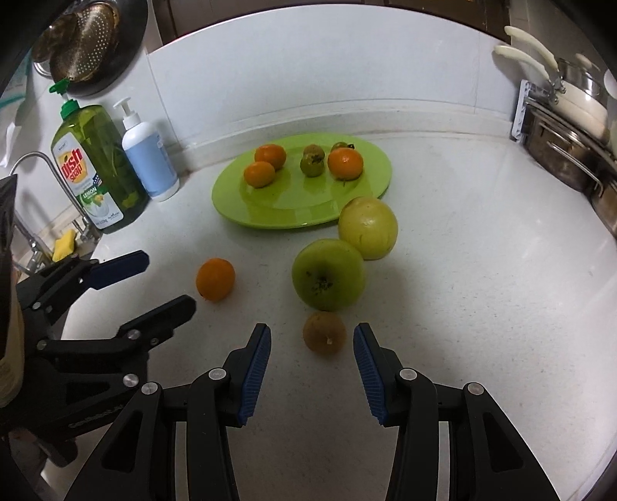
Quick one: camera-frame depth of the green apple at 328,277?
I'd say 14.6 centimetres.
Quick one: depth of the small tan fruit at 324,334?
I'd say 13.9 centimetres.
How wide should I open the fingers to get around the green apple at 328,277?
I'd put it at 4.7 centimetres.
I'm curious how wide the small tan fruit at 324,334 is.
Close to 2.7 centimetres.
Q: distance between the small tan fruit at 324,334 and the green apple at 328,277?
Around 3.5 centimetres.
